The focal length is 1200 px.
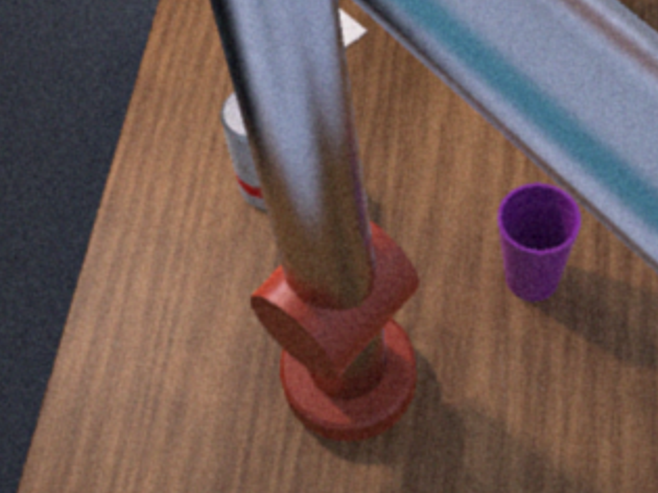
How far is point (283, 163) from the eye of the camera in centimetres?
71.9

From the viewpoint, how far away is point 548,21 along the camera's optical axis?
440mm

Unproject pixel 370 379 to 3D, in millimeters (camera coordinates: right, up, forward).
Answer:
(34, -109, 1001)

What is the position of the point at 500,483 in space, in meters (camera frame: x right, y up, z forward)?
(0.141, -0.195, 1.009)

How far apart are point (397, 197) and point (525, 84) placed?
711 millimetres

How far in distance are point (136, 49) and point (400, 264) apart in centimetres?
106.3

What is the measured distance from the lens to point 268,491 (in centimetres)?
102.2

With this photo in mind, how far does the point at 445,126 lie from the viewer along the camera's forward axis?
3.911 feet

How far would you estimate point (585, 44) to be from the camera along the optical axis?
1.431 ft

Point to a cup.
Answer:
(537, 228)

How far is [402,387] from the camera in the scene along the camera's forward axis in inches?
40.18

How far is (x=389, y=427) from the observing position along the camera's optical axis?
1.03m

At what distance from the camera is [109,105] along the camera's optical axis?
1.75 m
